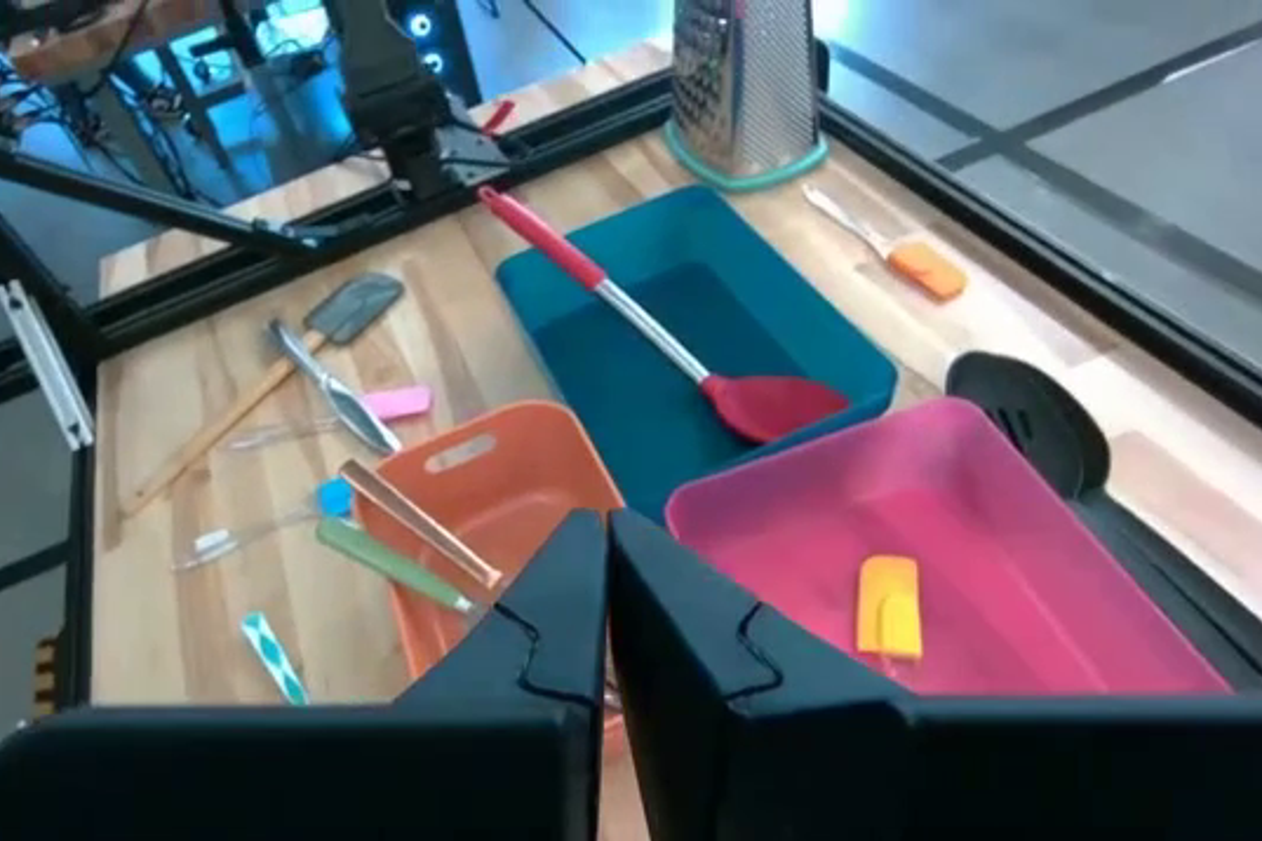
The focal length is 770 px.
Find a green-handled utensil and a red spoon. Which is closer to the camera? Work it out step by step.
Green-handled utensil: pixel (341, 536), depth ≈ 44.9 cm
Red spoon: pixel (769, 407), depth ≈ 51.0 cm
Comparison: 44.9 < 51.0
Closer: green-handled utensil
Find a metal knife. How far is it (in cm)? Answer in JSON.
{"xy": [356, 419], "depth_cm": 60.4}
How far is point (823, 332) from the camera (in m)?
0.510
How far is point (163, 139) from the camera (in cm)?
167.8
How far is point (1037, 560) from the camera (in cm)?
40.4
